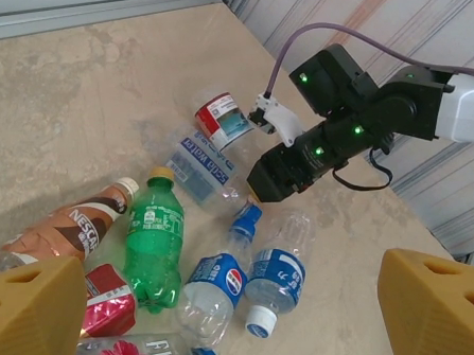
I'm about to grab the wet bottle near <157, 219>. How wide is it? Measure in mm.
Around 58 mm.
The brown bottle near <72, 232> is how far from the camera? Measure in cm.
Around 38.7 cm.
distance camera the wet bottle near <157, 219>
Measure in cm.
Around 43.7 cm.
